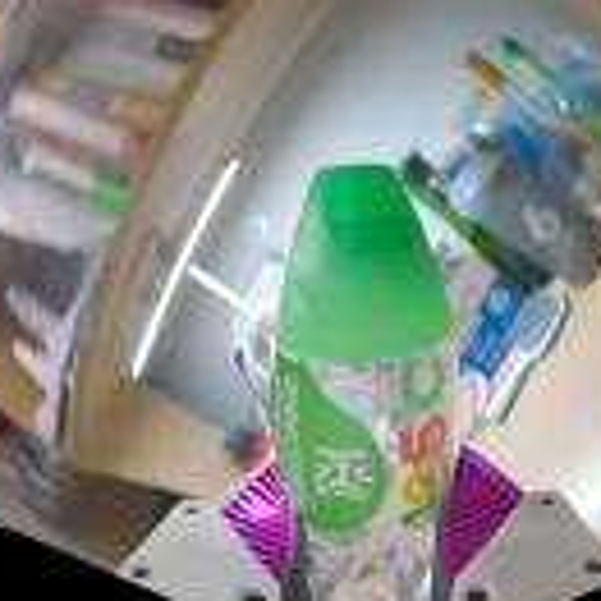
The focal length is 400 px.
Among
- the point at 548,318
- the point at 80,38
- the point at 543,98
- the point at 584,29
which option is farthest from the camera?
the point at 584,29

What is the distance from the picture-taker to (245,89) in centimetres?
39.6

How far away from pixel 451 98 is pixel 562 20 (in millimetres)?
276

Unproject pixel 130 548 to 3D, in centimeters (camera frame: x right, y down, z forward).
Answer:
(-44.3, 59.3, 76.1)

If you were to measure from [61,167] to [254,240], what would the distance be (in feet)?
1.302

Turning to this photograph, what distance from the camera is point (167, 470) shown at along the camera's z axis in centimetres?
62.8

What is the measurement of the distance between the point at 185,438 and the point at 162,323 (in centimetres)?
24.0

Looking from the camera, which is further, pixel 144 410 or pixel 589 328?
pixel 144 410

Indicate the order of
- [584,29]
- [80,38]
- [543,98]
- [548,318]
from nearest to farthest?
[80,38], [543,98], [548,318], [584,29]

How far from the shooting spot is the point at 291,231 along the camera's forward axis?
0.701 metres

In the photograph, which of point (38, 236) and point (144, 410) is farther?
point (144, 410)

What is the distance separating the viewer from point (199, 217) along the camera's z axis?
0.401 metres

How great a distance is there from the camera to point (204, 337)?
805mm

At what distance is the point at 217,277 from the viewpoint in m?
0.752

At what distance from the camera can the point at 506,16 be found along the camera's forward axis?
0.481 m

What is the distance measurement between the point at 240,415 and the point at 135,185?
2.176 ft

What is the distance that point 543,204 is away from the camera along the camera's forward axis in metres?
0.345

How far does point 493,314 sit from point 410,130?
0.336m

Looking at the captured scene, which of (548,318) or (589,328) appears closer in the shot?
(589,328)

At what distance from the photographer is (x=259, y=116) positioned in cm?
62.6

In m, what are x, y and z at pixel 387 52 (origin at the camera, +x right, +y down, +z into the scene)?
(0.126, -0.402, 0.551)

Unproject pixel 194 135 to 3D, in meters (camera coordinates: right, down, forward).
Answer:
(-0.104, -0.151, 0.345)

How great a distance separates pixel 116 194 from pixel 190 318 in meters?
0.441
